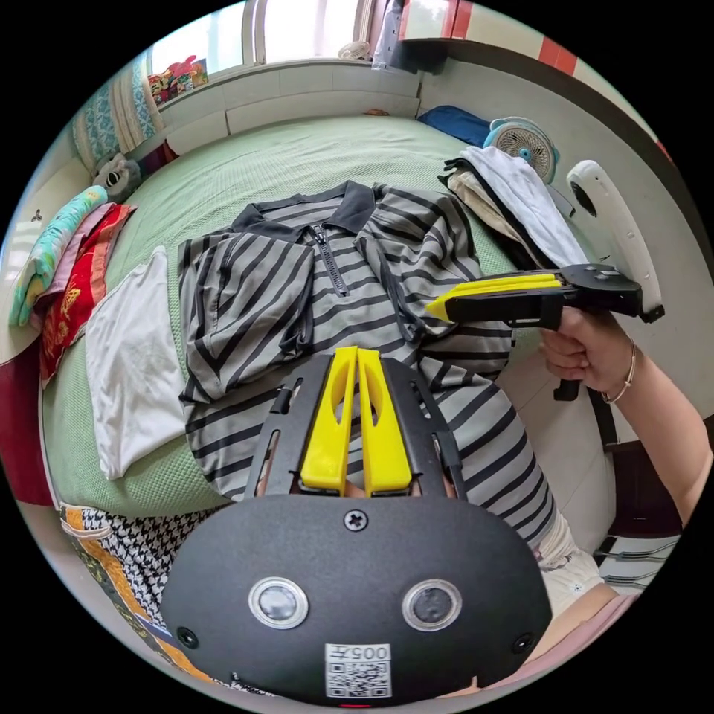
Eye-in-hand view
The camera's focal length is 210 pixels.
What distance separates the surface at (291, 329) from the surface at (518, 500)?
(A) 28.9 inches (B) 50.6 inches (C) 16.6 inches
(C)
Tell me which of the surface at (291, 329) and the surface at (492, 219) sits nearer to the lens.
(A) the surface at (492, 219) (B) the surface at (291, 329)
(B)
What distance is the surface at (207, 356) from the camera at?
(A) 10.2 inches (B) 16.9 inches
(A)
camera to the surface at (518, 500) distance pls
(A) 2.2 inches (B) 7.9 inches (C) 1.2 inches (D) 4.2 inches
(B)
Say the depth of the surface at (361, 340).
(A) 11.7 inches (B) 6.4 inches
(A)
Give me the range from the camera to the surface at (529, 478).
(A) 32.6 inches (B) 16.4 inches (C) 8.3 inches (D) 4.2 inches
(C)
What is the distance between the surface at (361, 340) and the surface at (207, 356), measured point to point?
(A) 9.0 inches (B) 40.8 inches (C) 19.2 inches
(A)
What's the distance from my viewpoint to the surface at (387, 328)?
(A) 7.1 inches (B) 20.9 inches (C) 12.2 inches (D) 4.2 inches
(C)
